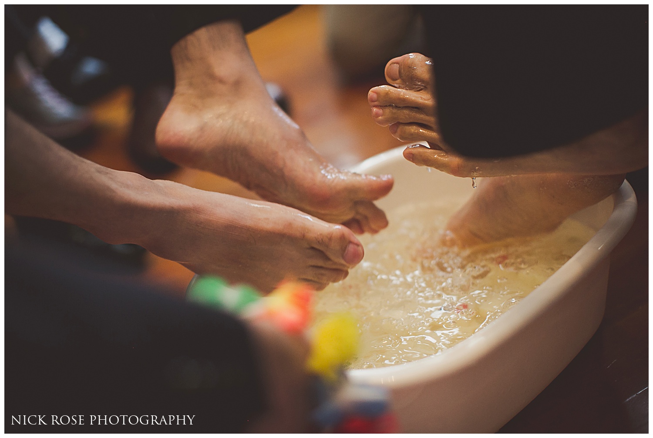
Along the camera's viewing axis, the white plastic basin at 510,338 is 22.1 inches out.
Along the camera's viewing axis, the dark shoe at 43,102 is 45.5 inches out.
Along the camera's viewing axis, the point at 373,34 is 43.3 inches out.
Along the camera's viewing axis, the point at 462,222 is 28.4 inches out.
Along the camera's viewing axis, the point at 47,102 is 45.8 inches out.
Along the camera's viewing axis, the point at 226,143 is 28.0 inches out.
